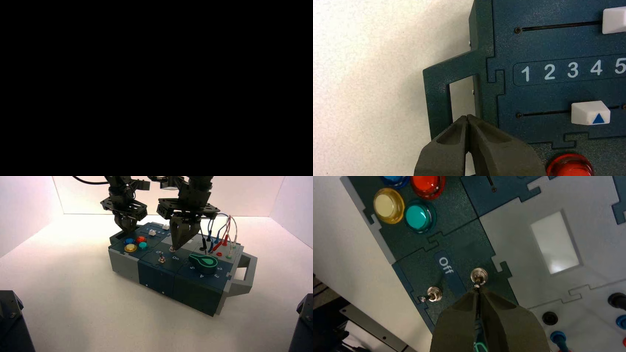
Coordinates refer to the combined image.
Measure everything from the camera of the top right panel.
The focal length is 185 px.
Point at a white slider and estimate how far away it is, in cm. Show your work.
Pixel: (591, 113)
Edge pixels: (589, 101), (591, 125)
Span in the image = √((591 - 589)² + (125 - 101)²) = 24 px
Real span ≈ 1.5 cm
Depth = focal length · real span / span in the image = 185 · 1.5 / 24 = 11.6 cm
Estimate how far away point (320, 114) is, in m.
0.211
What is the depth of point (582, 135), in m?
0.126
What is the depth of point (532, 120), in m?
0.124
